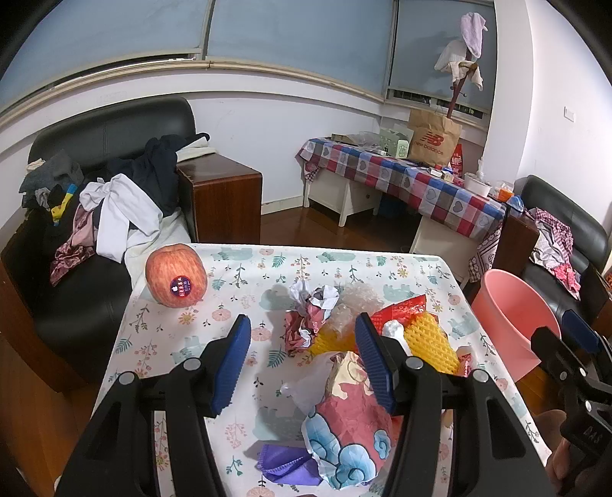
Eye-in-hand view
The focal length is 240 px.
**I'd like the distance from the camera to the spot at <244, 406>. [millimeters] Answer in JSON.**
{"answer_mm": 186}

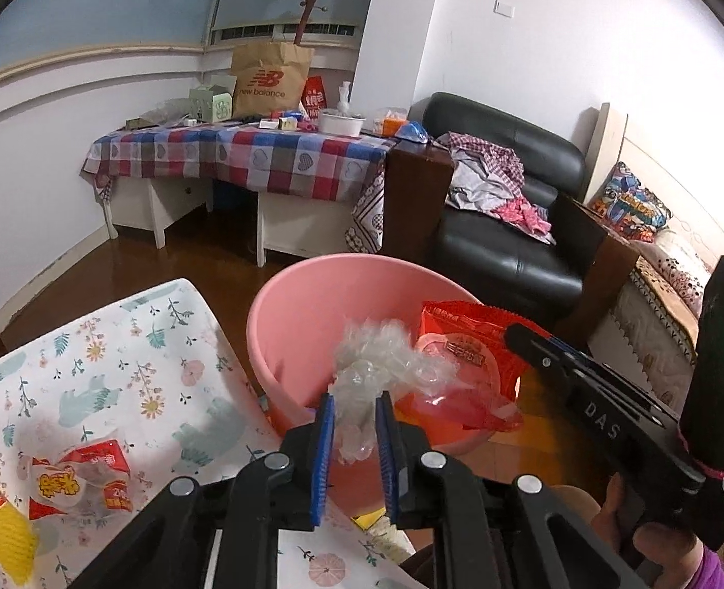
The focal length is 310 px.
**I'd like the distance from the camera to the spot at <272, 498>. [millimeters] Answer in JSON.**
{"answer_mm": 63}

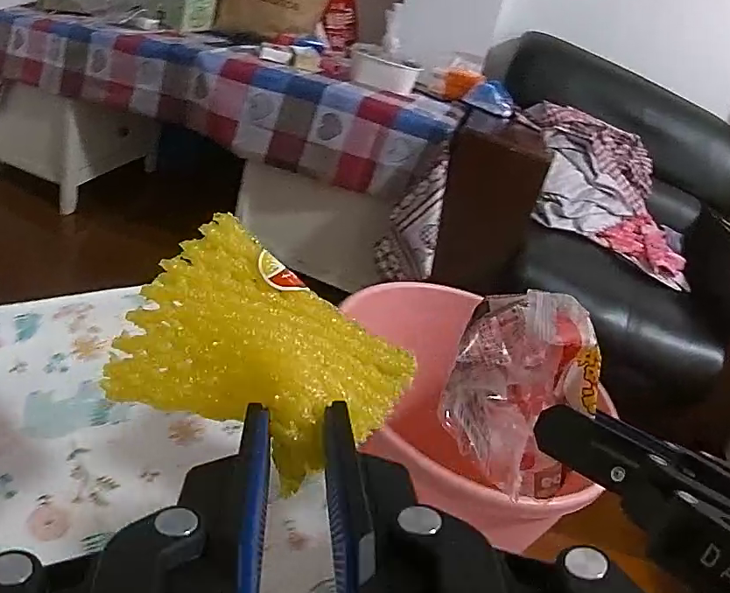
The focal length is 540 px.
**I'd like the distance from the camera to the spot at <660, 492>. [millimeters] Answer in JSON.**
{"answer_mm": 133}

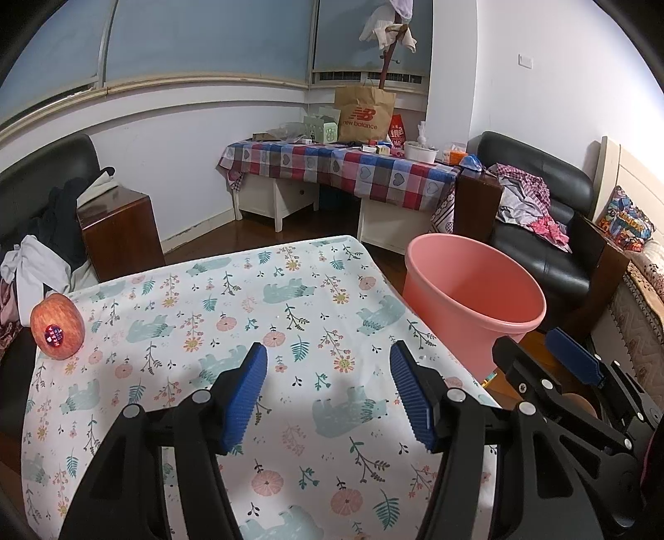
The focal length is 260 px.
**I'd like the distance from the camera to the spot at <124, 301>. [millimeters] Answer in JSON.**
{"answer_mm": 260}

